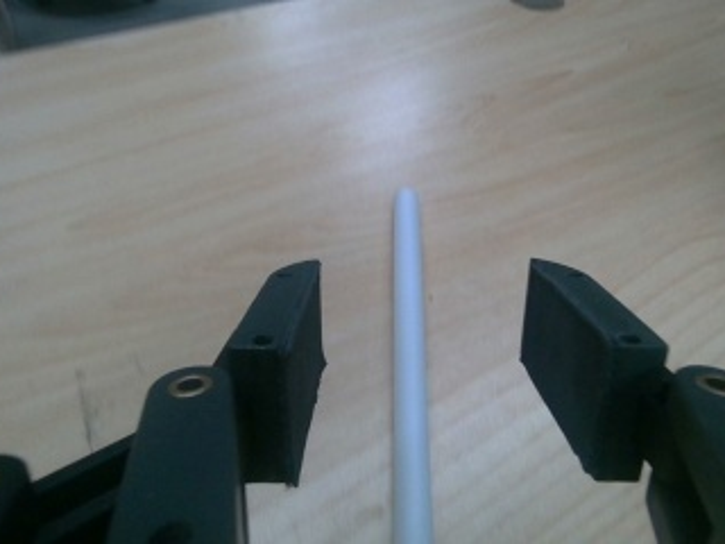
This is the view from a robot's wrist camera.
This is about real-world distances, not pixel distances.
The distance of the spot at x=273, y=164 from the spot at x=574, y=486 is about two hundred three millimetres.
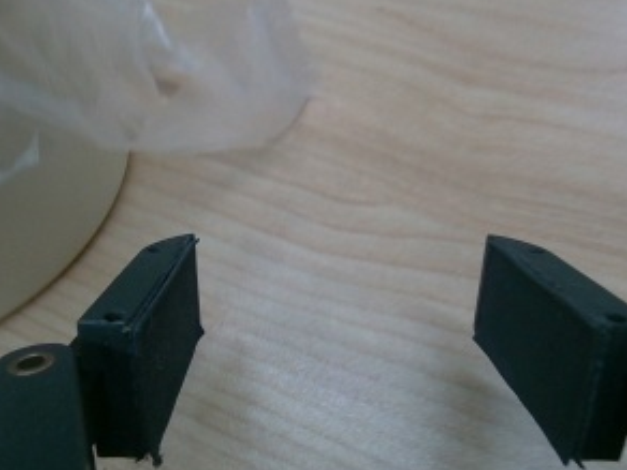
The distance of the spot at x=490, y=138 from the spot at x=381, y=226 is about fifty-one millimetres.
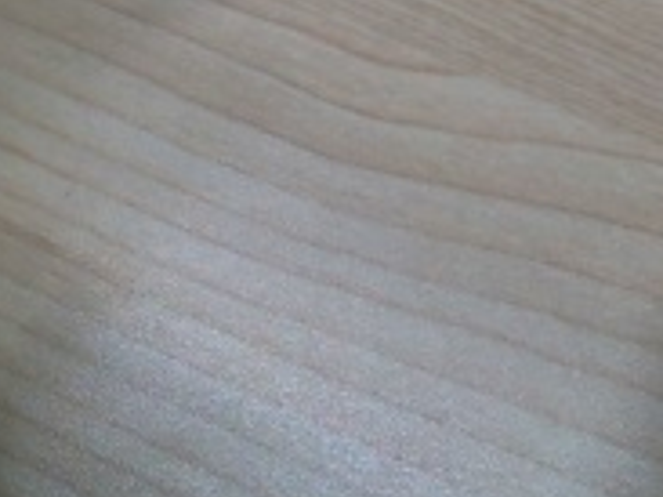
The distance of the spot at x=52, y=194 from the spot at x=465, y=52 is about sixty-eight millimetres.
